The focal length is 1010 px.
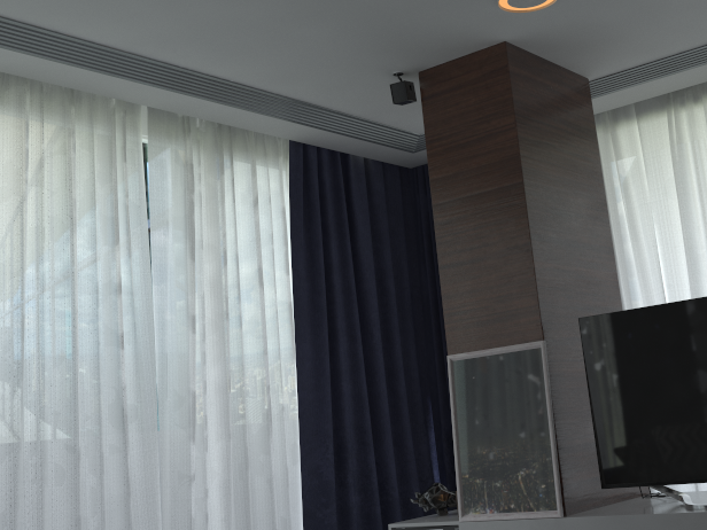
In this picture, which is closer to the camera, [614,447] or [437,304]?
[614,447]

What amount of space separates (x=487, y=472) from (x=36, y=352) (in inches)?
76.7

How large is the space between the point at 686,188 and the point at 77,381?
3.24 m

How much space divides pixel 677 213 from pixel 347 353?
79.1 inches

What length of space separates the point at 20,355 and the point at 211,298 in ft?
3.68

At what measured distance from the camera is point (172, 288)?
502 cm

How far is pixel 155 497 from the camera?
4709 mm

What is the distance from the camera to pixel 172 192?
512cm

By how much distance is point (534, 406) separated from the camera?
13.9 ft

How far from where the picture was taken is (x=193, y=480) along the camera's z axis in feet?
15.8

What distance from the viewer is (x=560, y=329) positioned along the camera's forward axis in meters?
4.36

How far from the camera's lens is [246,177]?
5.45 meters

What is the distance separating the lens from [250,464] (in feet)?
17.1

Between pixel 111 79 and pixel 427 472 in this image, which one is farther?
pixel 427 472

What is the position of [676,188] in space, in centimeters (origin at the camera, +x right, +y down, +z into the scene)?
(176, -41, 539)

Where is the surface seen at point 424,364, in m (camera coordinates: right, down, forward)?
(0.44, 0.61, 6.37)

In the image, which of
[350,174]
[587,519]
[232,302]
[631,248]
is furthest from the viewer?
[350,174]

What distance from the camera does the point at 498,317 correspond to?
14.4 ft

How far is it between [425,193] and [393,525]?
2433 mm

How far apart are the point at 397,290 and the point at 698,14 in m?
2.68

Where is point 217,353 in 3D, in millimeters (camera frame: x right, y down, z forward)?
(-663, 432, 5119)

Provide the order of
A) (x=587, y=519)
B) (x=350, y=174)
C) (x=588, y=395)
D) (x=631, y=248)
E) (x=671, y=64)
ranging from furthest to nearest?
(x=350, y=174) → (x=631, y=248) → (x=671, y=64) → (x=588, y=395) → (x=587, y=519)

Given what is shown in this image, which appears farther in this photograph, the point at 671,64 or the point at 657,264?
the point at 657,264
